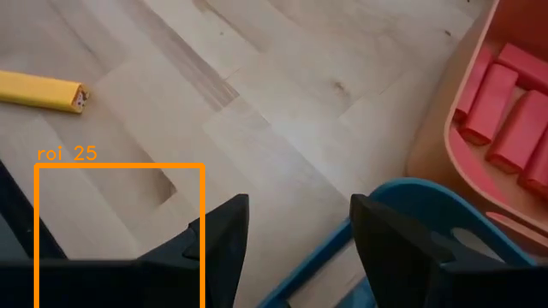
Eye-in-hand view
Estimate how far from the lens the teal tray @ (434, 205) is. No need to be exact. 6 inches
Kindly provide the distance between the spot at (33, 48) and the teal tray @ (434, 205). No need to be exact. 14 inches
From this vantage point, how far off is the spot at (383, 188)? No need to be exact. 6 inches
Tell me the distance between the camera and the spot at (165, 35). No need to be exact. 10 inches
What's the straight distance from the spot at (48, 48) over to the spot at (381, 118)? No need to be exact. 12 inches
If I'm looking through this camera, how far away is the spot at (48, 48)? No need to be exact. 10 inches
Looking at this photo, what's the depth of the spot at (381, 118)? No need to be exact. 10 inches
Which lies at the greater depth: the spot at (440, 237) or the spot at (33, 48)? the spot at (33, 48)
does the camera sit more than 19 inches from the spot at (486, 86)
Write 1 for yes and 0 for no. 0
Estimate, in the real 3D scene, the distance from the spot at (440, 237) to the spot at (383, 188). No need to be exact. 3 inches
